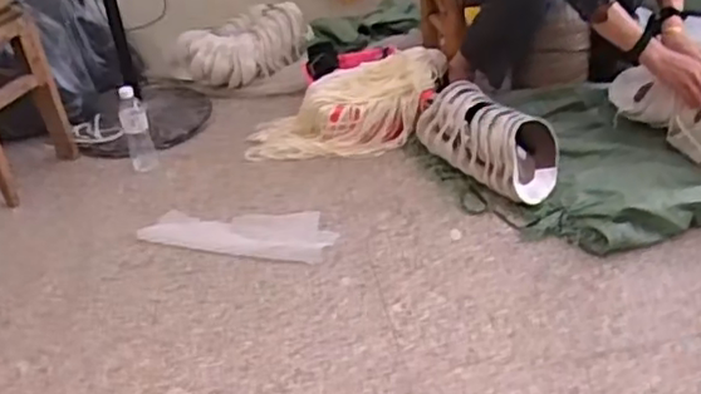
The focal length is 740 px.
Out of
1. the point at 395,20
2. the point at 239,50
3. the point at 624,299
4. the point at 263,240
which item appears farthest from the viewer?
the point at 395,20

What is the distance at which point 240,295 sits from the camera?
138.1cm

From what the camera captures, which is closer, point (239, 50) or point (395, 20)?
point (239, 50)

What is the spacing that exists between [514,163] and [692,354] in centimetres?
52.9

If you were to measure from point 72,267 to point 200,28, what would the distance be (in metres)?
0.960

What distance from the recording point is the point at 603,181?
1576 millimetres

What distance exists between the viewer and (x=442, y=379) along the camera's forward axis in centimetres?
118.4

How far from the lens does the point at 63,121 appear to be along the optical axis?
1.788m

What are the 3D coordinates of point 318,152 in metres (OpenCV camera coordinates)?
(-0.076, -0.106, 1.767)

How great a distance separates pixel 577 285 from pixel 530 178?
1.062 feet

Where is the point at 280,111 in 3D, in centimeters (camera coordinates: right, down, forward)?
(-18.4, -22.7, 195.5)

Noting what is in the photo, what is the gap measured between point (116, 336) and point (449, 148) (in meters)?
0.820

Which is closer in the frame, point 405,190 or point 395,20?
point 405,190

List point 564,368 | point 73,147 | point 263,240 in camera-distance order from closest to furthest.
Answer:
1. point 564,368
2. point 263,240
3. point 73,147

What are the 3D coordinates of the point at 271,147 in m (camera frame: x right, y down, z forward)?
(-0.189, -0.119, 1.784)

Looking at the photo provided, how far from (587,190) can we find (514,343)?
439mm

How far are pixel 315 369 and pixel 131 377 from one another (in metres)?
0.305

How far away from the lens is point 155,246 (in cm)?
152.7

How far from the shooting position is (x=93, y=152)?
1.854m

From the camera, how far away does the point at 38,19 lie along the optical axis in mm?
1894

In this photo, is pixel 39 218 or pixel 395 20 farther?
pixel 395 20

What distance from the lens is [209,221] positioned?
1.601 m

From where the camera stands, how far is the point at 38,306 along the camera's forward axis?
138.0 cm
